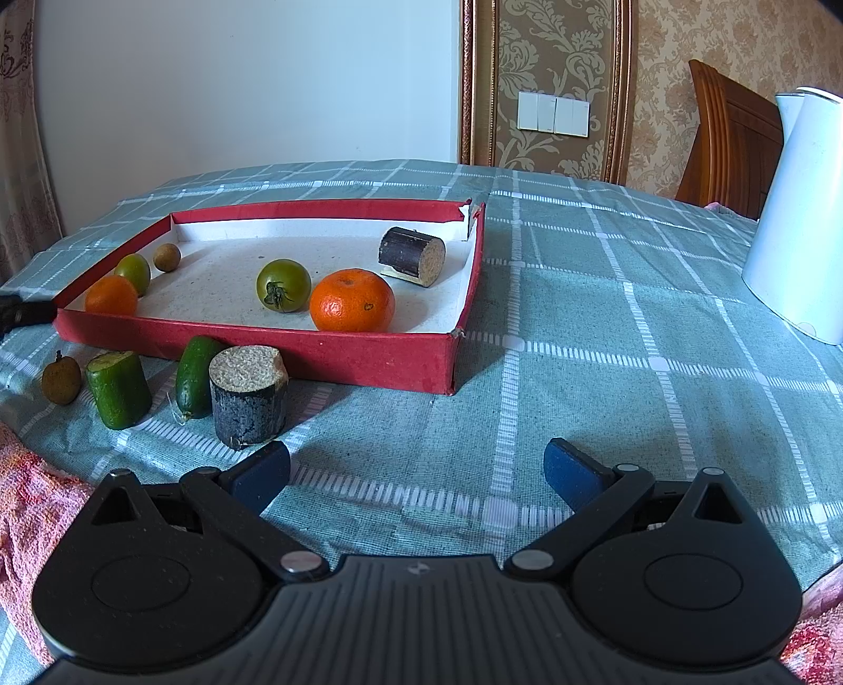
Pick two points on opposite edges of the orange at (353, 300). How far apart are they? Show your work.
Physical size: about 4.5 cm
Edge pixels: (310, 300), (394, 300)
Size in pixels = 394 - 310 = 84 px
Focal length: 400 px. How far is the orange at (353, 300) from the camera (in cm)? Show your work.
Depth = focal length * physical size / size in pixels = 400 * 4.5 / 84 = 21.4 cm
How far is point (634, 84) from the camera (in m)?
0.696
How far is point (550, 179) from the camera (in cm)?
54.3
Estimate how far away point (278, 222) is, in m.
0.337
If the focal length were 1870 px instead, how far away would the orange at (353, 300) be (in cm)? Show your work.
Depth = focal length * physical size / size in pixels = 1870 * 4.5 / 84 = 100.2 cm
